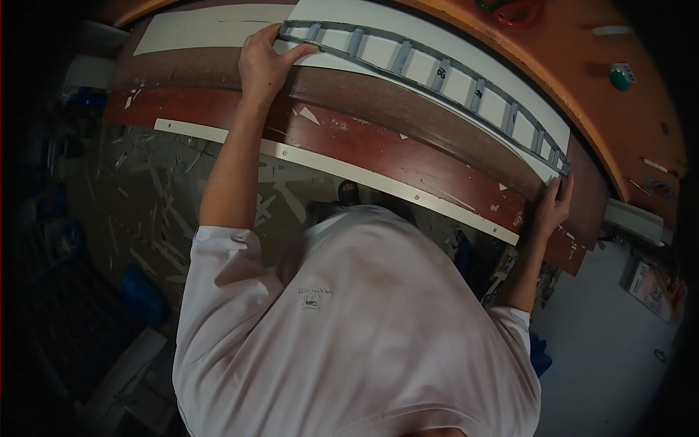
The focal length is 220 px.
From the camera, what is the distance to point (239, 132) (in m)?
0.250

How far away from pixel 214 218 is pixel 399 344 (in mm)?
262

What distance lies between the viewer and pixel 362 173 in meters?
0.336

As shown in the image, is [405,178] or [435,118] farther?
[405,178]

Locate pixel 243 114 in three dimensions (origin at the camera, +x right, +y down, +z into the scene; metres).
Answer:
(-0.150, -0.154, 0.248)

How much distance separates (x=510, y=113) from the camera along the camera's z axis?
0.275m

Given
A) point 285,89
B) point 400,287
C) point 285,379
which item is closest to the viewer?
point 285,379

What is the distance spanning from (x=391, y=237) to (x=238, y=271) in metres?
0.213

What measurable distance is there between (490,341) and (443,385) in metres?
0.091

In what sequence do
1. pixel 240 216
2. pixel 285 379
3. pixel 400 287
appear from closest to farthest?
pixel 285 379 < pixel 400 287 < pixel 240 216

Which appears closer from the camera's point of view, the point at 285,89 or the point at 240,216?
the point at 240,216

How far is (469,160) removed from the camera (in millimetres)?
326

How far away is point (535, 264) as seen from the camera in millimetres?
332

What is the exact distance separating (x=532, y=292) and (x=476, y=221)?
197 millimetres

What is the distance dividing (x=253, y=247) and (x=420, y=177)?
0.921 ft

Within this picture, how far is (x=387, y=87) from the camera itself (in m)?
0.287

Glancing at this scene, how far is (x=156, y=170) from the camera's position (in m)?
1.191

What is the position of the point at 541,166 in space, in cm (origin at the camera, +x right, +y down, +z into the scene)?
(37.2, -12.3, 31.3)

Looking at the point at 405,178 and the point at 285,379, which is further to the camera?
the point at 405,178

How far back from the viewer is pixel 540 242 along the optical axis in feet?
1.077

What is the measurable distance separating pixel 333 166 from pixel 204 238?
21.5 centimetres

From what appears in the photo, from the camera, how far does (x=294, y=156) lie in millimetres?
323

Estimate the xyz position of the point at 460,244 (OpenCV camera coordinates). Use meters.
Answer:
(0.717, 0.108, 1.382)
